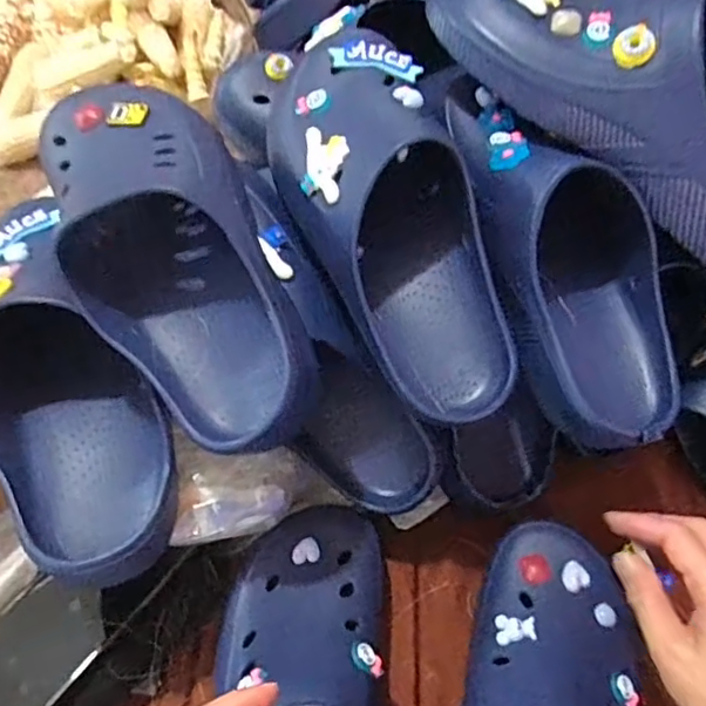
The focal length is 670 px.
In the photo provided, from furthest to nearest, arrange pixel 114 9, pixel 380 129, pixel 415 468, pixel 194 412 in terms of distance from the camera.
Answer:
1. pixel 114 9
2. pixel 415 468
3. pixel 380 129
4. pixel 194 412

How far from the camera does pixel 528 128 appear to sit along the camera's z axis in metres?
0.460

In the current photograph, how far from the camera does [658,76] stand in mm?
412

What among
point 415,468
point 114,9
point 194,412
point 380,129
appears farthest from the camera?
point 114,9

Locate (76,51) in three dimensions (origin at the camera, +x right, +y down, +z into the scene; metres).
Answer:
(-0.320, -0.350, 0.776)

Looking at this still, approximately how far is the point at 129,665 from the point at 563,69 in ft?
1.617

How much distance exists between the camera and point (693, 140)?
42.0cm

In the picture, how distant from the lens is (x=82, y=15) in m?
0.763

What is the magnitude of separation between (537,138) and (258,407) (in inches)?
10.37

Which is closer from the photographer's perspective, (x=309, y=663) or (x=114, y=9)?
(x=309, y=663)

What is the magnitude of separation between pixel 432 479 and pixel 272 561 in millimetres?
129

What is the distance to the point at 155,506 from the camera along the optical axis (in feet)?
1.324

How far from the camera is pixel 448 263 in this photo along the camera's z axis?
45.6 cm

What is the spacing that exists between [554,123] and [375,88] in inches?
4.85

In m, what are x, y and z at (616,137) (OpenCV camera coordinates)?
(0.170, -0.139, 0.432)

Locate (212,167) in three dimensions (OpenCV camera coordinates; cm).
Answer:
(-8.6, -11.5, 41.3)

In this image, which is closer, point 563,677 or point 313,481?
point 563,677

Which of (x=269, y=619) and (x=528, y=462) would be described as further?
(x=528, y=462)

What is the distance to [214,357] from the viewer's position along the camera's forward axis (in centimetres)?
41.0

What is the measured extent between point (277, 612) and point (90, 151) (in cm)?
33.2

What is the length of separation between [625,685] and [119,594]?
339 millimetres

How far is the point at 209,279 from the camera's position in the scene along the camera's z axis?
0.431 m

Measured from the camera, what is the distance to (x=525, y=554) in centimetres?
48.0
